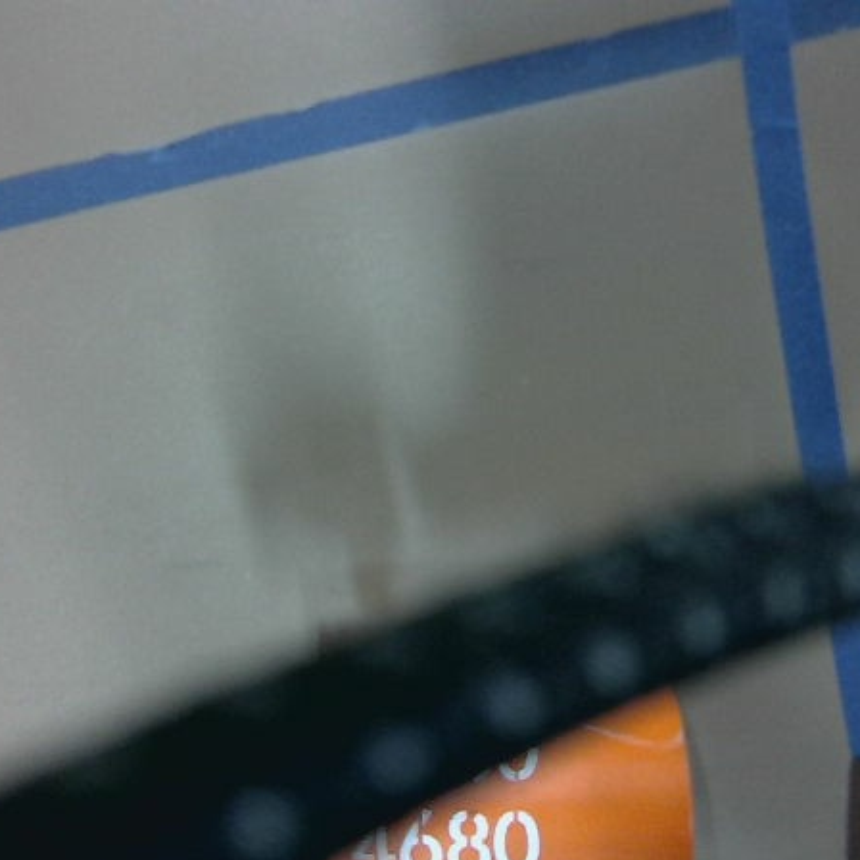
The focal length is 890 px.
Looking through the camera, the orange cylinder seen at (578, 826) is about 6.7 inches away.
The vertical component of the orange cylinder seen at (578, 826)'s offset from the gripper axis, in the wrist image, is 0.5 inches down.
